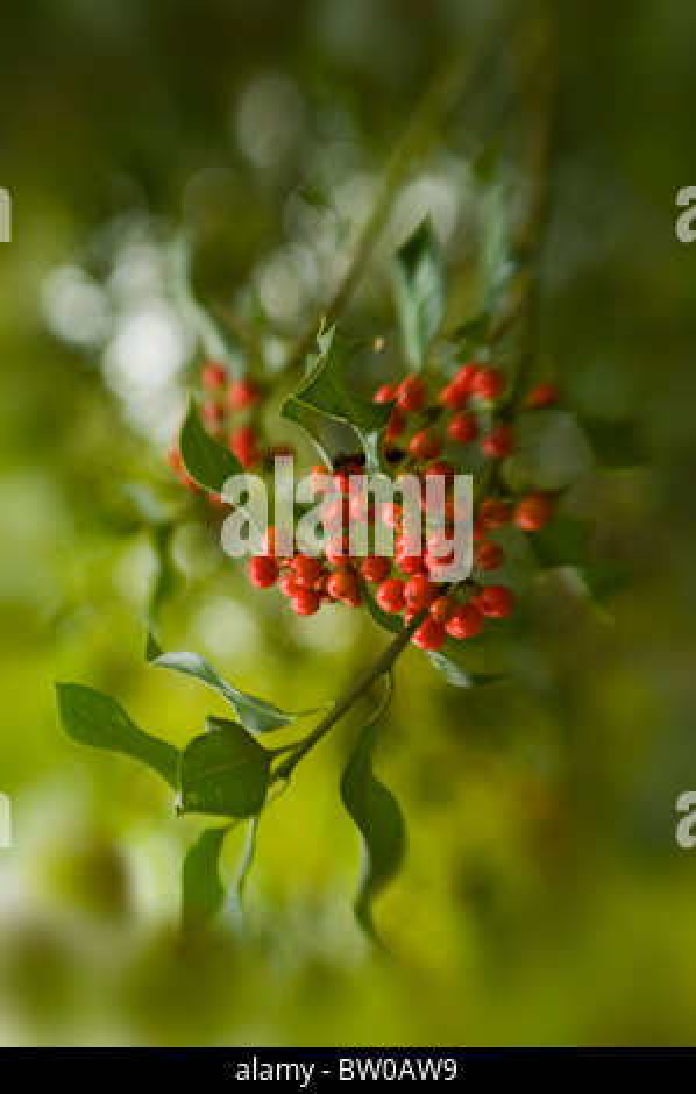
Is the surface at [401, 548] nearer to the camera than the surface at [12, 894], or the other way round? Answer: The surface at [401, 548]
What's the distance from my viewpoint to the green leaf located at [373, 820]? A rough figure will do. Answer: Around 36 cm
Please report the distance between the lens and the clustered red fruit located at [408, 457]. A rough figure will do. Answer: Around 37 cm
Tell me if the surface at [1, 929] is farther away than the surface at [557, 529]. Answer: Yes
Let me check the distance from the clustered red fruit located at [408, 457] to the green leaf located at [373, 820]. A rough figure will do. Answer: Around 9 cm
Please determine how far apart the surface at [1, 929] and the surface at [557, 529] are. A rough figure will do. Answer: Around 28 cm
